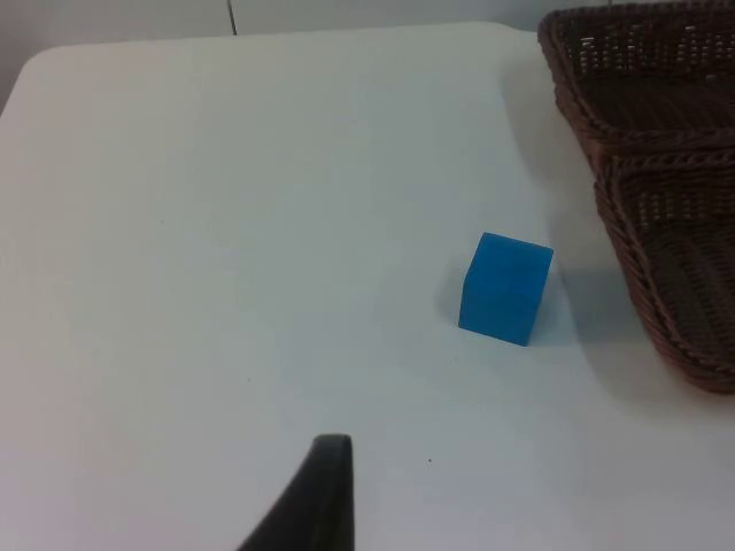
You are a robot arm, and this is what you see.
Would the blue cube seen at (x=509, y=269) make it through a 2 centimeters-wide passage?
=> no
